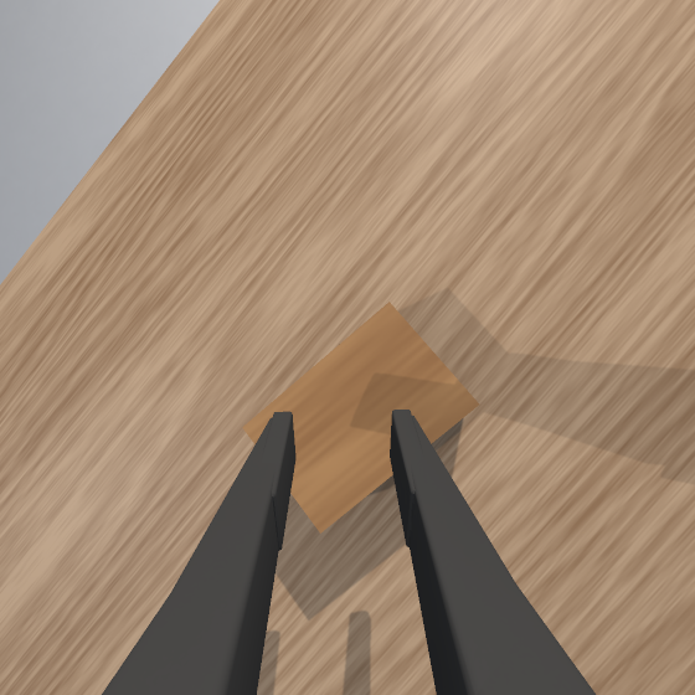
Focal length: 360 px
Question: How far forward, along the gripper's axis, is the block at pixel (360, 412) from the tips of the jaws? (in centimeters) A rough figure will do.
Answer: approx. 2 cm

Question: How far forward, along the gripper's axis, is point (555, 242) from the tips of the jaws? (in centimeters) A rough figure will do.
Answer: approx. 7 cm

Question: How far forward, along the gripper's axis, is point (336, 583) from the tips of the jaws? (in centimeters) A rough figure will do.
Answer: approx. 1 cm

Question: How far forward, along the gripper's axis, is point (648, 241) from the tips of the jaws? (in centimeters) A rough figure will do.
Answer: approx. 6 cm

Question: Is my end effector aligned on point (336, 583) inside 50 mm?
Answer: no

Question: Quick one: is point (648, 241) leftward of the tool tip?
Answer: no

